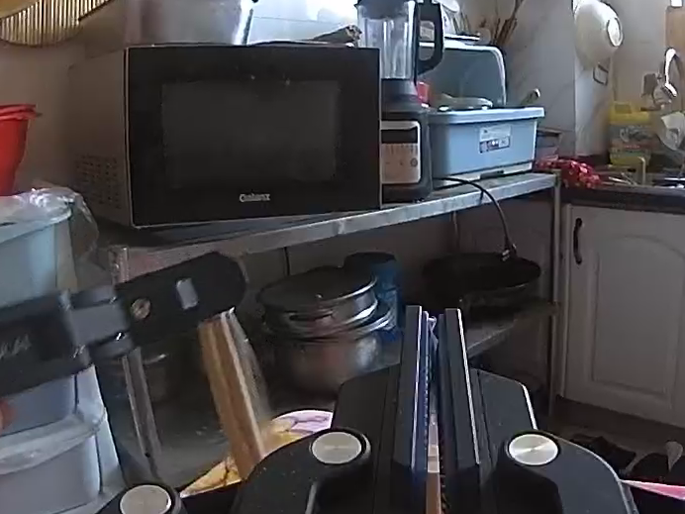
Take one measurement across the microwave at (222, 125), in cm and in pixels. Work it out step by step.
True size ≈ 25.2 cm
Edge pixels: (222, 45), (223, 220)
Apparent size = √((223 - 222)² + (220 - 45)²) = 175 px
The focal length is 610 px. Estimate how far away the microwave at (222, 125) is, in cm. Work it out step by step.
Distance from the camera = focal length · true size / apparent size = 610 · 25.2 / 175 = 87.8 cm
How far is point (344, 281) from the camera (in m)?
1.165
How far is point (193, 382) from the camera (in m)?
1.096
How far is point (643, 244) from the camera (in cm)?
148.4
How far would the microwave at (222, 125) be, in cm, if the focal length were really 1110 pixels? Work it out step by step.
Distance from the camera = focal length · true size / apparent size = 1110 · 25.2 / 175 = 159.8 cm
